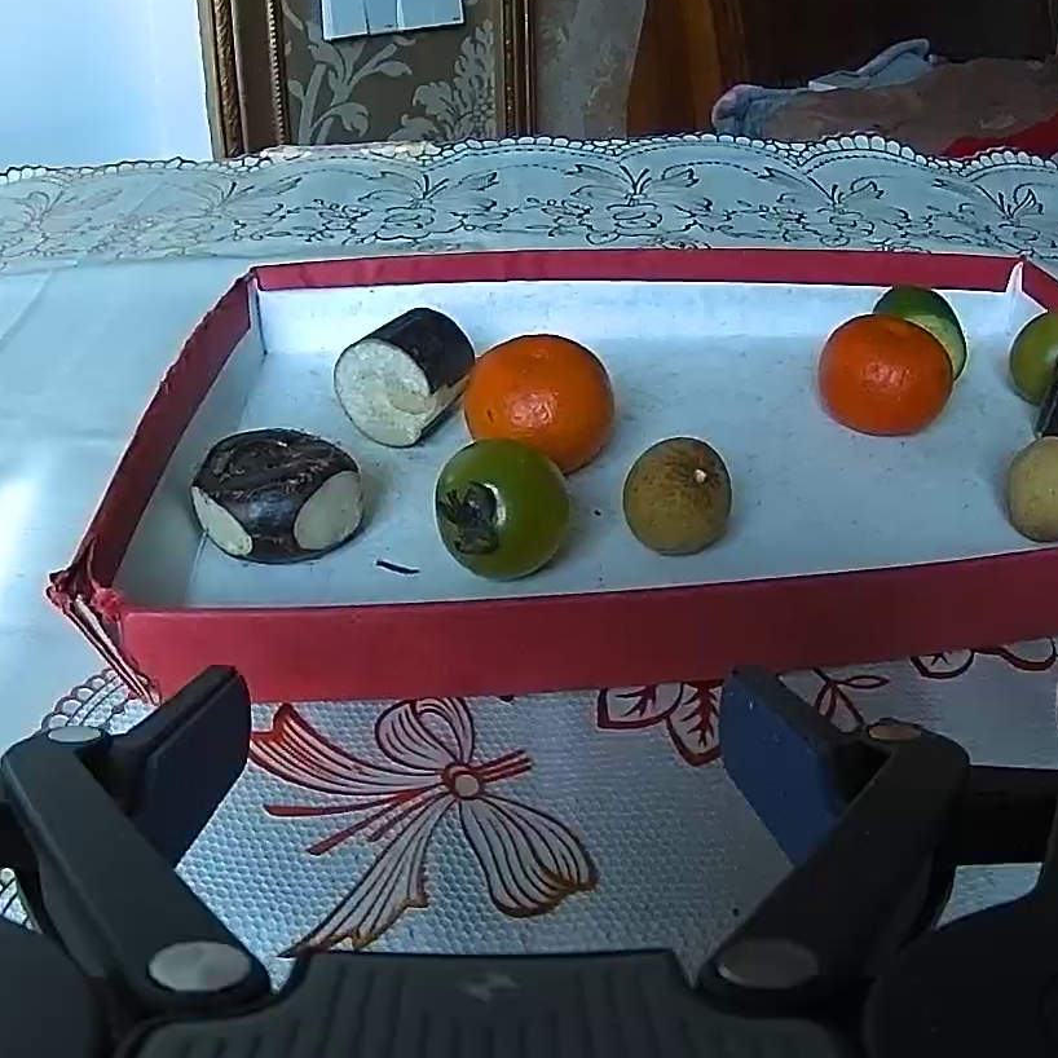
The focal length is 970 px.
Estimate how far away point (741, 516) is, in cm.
26.1
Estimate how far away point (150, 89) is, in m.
0.809
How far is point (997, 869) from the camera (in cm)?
15.4
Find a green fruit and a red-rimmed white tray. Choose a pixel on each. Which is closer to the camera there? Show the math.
Green fruit: at (499, 502), depth ≈ 22.5 cm
Red-rimmed white tray: at (802, 590), depth ≈ 18.8 cm
Depths: 18.8 < 22.5
Closer: red-rimmed white tray
